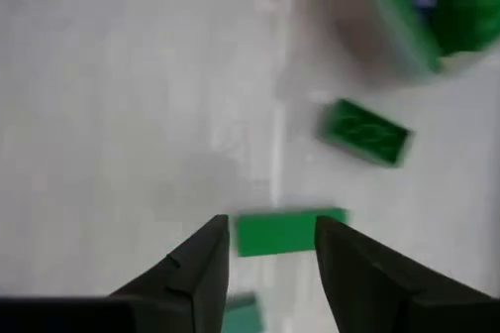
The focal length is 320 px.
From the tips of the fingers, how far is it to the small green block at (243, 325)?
Something like 6.7 in.
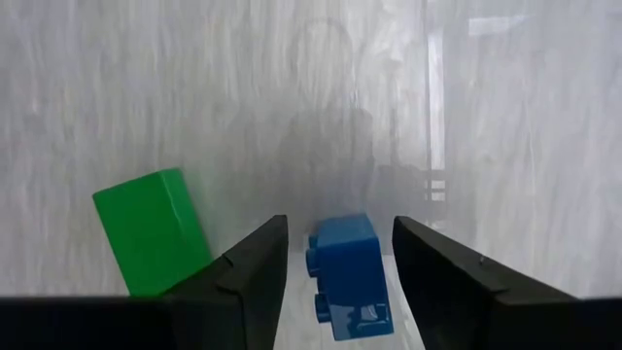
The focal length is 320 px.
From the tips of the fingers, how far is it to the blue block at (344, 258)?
Something like 0.6 in.
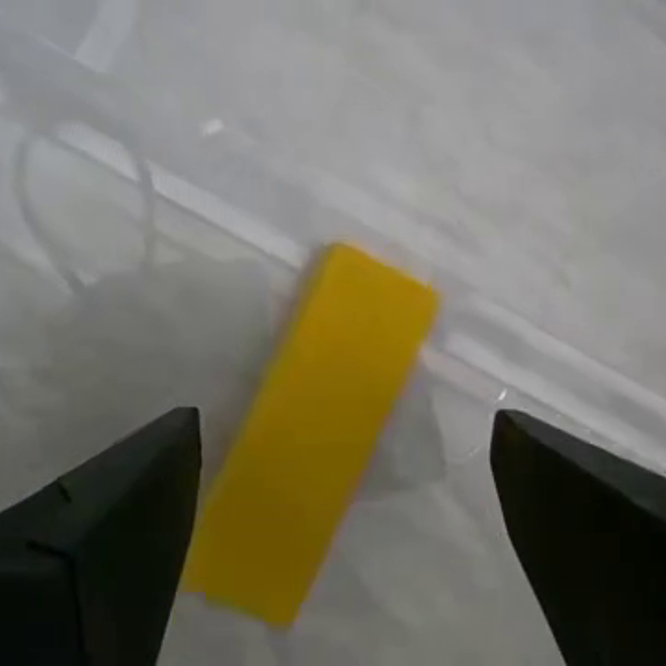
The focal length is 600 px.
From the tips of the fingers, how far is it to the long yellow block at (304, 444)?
Something like 0.7 in.
